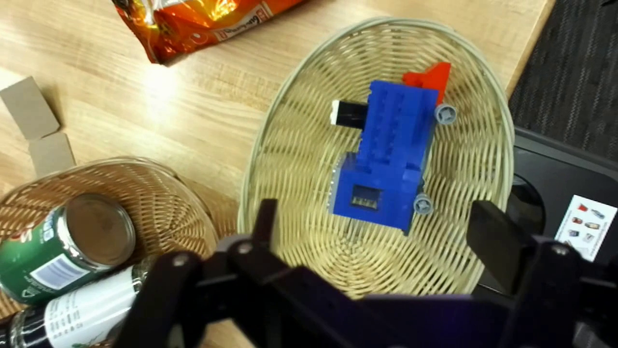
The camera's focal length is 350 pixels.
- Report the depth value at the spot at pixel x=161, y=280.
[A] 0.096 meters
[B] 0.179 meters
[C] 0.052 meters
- A
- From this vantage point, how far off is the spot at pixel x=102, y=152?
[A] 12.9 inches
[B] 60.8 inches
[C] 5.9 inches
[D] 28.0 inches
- A
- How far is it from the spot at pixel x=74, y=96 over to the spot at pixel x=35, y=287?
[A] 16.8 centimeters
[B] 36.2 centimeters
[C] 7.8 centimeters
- A
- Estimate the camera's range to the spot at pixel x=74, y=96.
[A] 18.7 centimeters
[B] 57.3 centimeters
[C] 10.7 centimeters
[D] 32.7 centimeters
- D
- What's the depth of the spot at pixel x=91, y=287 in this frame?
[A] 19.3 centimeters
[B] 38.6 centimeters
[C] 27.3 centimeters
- C
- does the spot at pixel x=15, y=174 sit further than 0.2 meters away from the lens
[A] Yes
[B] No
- A
